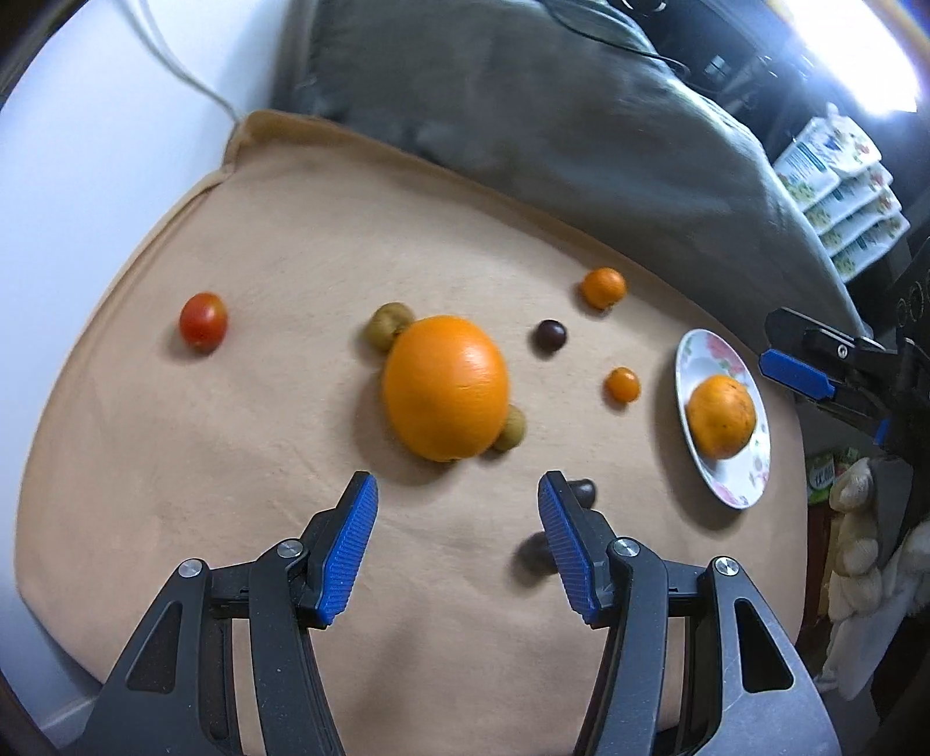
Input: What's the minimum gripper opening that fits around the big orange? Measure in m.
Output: 0.061 meters
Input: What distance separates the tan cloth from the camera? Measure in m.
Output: 0.137 meters
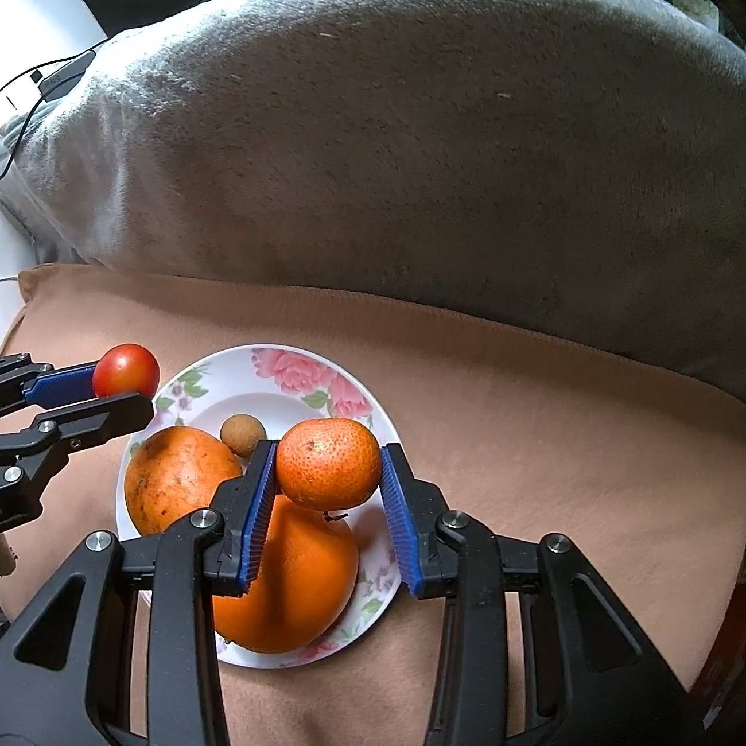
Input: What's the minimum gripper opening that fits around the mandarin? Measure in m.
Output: 0.033 meters
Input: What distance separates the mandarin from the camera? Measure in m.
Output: 0.101 meters
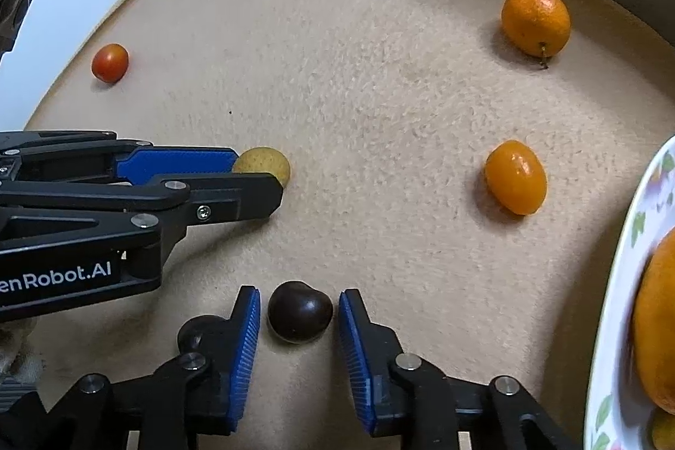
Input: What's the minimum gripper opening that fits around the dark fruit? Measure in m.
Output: 0.024 meters
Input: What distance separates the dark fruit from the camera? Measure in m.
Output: 0.117 meters
